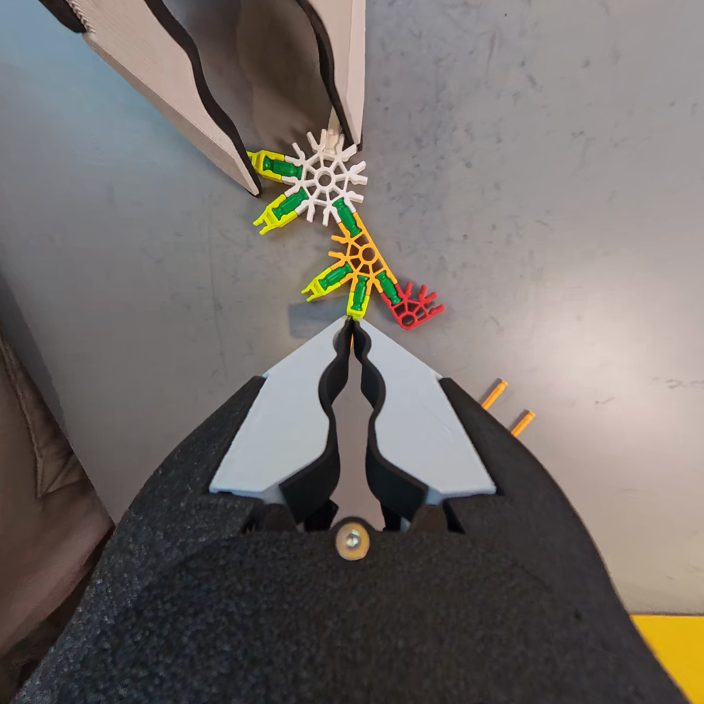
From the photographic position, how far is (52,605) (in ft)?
0.638

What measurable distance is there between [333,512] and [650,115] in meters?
0.261

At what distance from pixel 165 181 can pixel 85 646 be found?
0.164m

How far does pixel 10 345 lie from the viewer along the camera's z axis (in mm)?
161

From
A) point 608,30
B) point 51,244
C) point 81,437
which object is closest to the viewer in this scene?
point 608,30

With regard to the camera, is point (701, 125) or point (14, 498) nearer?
point (701, 125)

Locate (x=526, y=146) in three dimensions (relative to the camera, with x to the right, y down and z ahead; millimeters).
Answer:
(80, -94, 135)

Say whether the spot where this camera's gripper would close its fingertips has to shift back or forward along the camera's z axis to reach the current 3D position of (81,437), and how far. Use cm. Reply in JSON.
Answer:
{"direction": "forward", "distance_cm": 2.4}

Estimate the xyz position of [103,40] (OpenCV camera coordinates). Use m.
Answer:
(-0.069, -0.087, 0.082)

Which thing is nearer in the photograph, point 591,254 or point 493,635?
point 493,635

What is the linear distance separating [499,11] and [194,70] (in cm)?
12.5

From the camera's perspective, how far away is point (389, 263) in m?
0.150

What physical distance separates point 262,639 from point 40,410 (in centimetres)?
21.5

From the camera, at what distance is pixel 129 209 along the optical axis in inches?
5.60

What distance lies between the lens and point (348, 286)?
153mm

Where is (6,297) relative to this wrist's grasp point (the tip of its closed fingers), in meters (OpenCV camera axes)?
(-0.180, -0.014, 0.001)

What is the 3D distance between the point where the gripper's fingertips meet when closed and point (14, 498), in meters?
0.202

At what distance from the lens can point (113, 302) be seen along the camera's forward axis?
6.09 inches

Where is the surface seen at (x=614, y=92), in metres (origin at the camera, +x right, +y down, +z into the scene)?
(0.115, -0.113, 0.129)

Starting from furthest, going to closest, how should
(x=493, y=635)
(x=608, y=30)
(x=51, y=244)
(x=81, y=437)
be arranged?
(x=81, y=437), (x=51, y=244), (x=608, y=30), (x=493, y=635)

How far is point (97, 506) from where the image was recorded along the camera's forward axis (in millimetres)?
203

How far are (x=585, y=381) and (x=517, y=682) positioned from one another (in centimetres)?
17.2

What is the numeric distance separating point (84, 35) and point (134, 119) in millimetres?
58

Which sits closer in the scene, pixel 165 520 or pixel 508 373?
pixel 165 520

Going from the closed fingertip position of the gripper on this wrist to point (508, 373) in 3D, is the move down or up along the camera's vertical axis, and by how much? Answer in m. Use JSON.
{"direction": "down", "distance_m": 0.027}

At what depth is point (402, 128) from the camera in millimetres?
133

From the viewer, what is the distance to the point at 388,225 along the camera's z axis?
0.145 m
